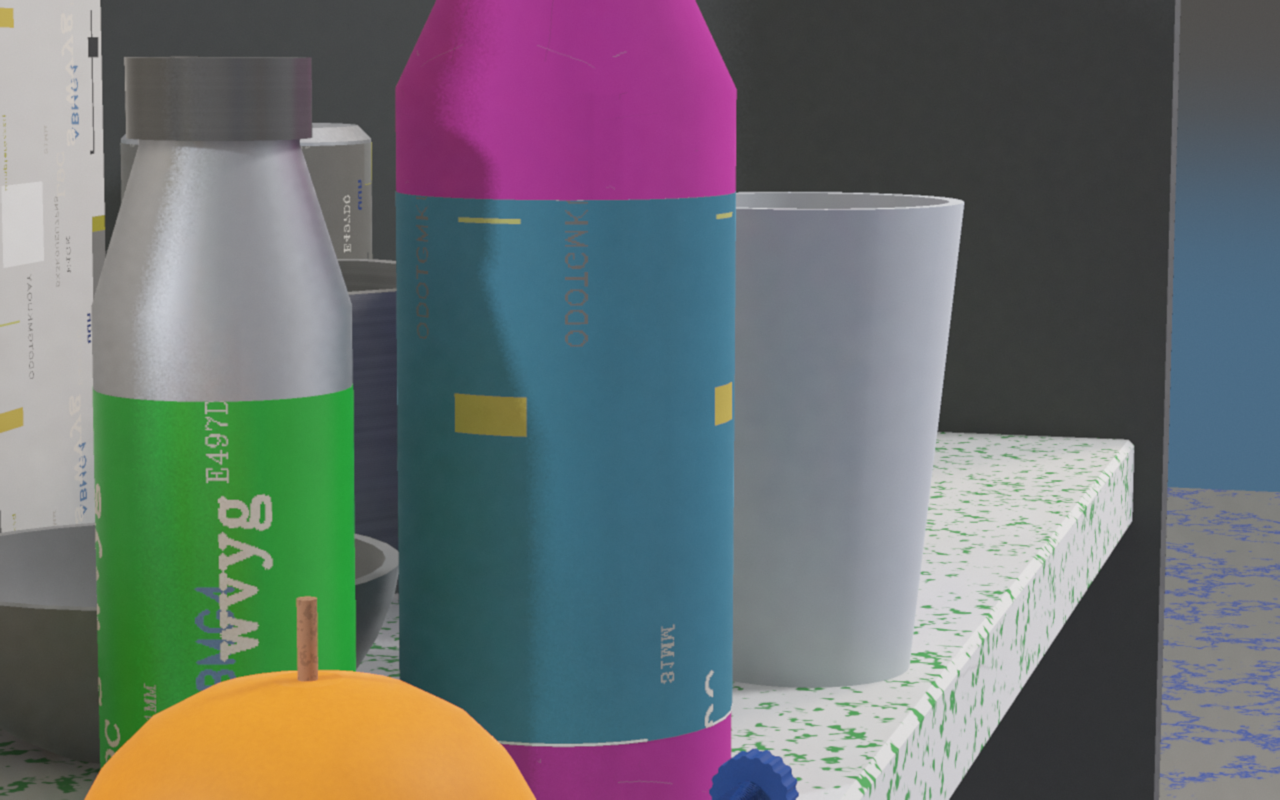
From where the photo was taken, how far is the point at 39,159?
2.016 ft

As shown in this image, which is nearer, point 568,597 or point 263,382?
point 263,382

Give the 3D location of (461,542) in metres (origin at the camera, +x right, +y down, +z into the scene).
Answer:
(-0.031, 0.025, 0.489)

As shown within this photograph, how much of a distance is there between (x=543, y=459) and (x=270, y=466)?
2.09 inches

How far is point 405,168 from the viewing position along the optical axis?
493 millimetres

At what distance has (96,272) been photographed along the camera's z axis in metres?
0.647

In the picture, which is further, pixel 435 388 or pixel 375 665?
pixel 375 665

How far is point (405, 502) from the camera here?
50.1cm

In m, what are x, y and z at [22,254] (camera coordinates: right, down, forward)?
(-0.132, -0.031, 0.607)

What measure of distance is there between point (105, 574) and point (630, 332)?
0.096 metres

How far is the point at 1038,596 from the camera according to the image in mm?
748

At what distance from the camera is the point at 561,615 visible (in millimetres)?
485

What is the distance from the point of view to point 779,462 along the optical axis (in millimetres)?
589

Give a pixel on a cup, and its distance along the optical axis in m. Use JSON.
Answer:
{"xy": [835, 428], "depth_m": 0.587}

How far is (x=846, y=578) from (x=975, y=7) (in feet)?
1.376

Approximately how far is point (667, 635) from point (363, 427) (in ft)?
0.693

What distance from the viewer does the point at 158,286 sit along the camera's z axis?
1.464 feet

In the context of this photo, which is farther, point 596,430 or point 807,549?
point 807,549
